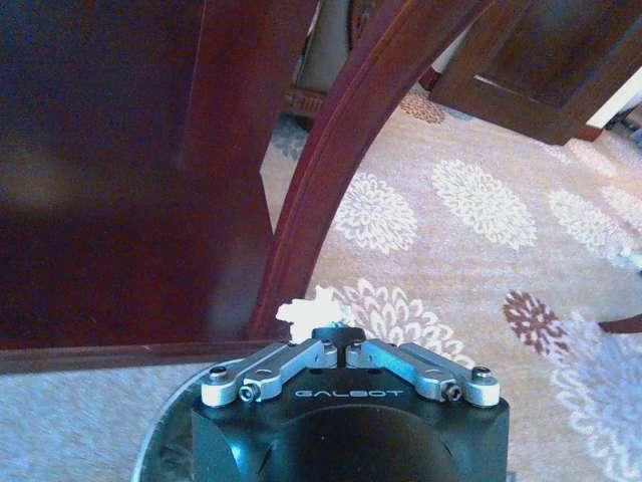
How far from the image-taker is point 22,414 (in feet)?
1.774

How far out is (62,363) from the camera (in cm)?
57.2

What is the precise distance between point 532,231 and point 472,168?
1.111 ft

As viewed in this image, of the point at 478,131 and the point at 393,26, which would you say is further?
the point at 478,131

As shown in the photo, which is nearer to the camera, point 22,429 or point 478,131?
point 22,429

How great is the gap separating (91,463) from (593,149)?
2.793 m

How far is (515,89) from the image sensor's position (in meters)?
1.856

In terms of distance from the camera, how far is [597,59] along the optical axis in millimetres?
1764

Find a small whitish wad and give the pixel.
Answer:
(306, 306)

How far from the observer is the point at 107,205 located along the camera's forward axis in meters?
0.718

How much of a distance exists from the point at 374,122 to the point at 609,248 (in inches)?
61.99

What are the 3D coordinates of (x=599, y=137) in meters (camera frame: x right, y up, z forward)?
(1.841, 0.695, 2.533)

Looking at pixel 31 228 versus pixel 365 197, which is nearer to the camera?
pixel 31 228

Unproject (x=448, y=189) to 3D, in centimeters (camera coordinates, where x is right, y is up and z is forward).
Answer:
(46.7, 19.2, 138.6)

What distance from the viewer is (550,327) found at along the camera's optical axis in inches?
42.87

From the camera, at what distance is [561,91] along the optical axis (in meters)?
1.874

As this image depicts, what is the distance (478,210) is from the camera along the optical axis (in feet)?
4.480

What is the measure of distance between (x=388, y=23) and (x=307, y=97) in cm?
77.7
